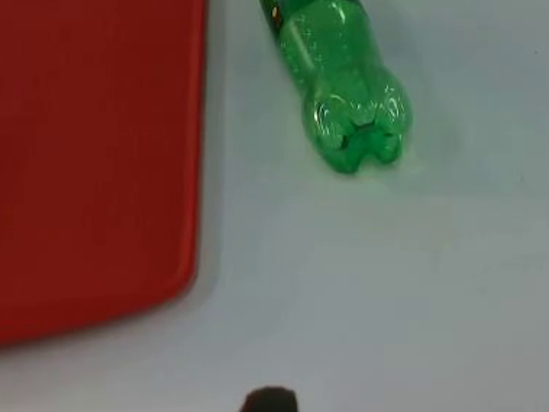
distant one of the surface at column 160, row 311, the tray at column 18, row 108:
the tray at column 18, row 108
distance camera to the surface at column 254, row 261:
48.3 centimeters
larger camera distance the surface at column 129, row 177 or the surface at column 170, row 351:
the surface at column 129, row 177
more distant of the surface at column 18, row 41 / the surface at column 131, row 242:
the surface at column 18, row 41
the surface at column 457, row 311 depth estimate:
44.8 centimeters
